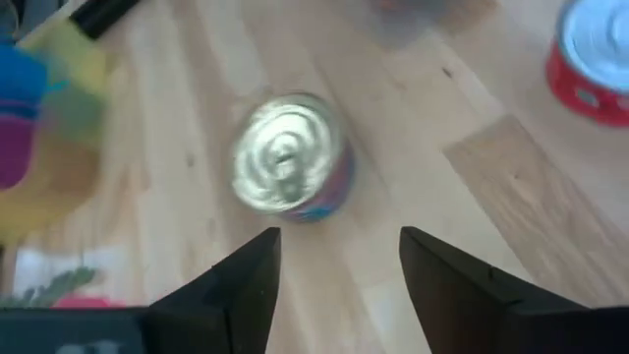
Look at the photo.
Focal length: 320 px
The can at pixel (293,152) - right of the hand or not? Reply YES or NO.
NO
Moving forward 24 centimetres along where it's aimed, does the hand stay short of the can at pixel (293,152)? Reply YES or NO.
NO
